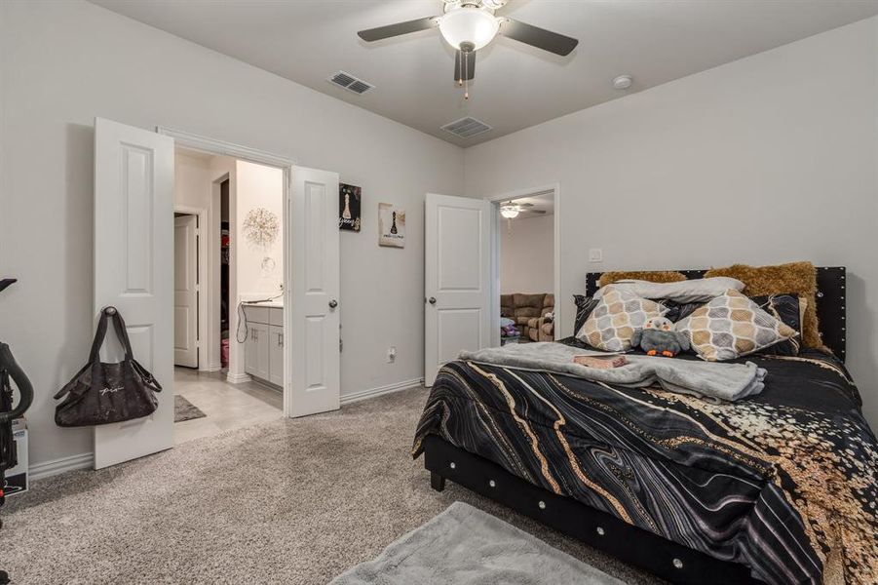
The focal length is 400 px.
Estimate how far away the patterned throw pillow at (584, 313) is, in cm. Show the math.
Endpoints: (575, 295), (575, 335)
True size ≈ 29.4 cm
Size in the image = 335 − 295 = 40 px
Distance from the camera = focal length × true size ÷ size in the image = 400 × 29.4 ÷ 40 = 294.0 cm
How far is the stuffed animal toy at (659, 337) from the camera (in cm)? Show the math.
Endpoints: (636, 339), (688, 339)
True size ≈ 29.5 cm
Size in the image = 688 − 636 = 52 px
Distance from the camera = focal length × true size ÷ size in the image = 400 × 29.5 ÷ 52 = 226.9 cm
